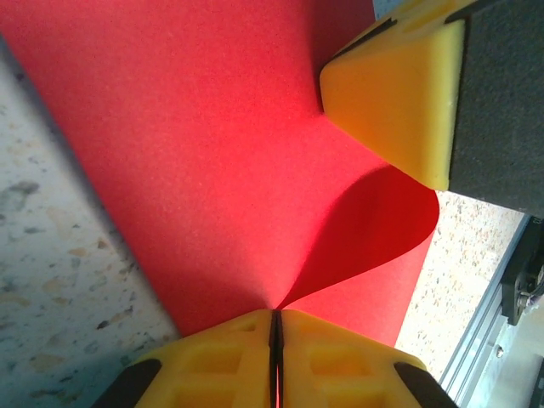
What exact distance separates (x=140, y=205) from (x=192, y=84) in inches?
1.04

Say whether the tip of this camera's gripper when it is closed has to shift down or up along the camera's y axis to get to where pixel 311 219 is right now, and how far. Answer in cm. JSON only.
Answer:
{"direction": "up", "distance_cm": 2.9}

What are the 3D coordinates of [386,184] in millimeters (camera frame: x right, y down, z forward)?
(40, -6, 115)

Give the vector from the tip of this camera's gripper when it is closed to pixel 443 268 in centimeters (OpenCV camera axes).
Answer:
(9.4, 0.2, 8.9)

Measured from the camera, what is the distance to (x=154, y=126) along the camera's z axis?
6.3 centimetres

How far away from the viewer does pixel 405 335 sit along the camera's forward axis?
0.538 feet

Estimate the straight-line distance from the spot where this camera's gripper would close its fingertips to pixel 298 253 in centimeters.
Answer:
2.1

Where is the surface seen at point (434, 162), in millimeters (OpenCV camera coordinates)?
(35, -9, 70)

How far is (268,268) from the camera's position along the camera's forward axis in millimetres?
90

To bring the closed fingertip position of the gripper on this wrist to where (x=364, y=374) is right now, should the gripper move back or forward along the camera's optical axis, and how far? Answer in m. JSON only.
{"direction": "back", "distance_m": 0.033}

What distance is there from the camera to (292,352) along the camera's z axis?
66mm

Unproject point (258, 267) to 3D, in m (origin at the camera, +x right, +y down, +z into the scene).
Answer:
(-0.003, 0.017, 0.087)

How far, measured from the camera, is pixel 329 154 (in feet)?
0.326

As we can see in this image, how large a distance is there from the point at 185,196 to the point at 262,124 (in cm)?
2.6

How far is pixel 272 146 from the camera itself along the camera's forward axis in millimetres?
84

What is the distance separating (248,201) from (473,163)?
1.94 inches

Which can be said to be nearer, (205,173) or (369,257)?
(205,173)

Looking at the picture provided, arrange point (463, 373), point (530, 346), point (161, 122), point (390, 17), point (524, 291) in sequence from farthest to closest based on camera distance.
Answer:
point (530, 346)
point (524, 291)
point (463, 373)
point (390, 17)
point (161, 122)

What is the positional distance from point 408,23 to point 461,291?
19.3cm

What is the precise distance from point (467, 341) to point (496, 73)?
249mm

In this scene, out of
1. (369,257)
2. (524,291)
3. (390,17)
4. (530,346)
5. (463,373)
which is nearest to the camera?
(390,17)

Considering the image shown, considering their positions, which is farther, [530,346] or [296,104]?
[530,346]

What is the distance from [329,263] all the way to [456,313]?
0.158m

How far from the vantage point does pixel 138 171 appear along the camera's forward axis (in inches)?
2.47

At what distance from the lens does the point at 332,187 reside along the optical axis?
0.103 metres

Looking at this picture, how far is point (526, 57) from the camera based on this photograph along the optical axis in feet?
0.169
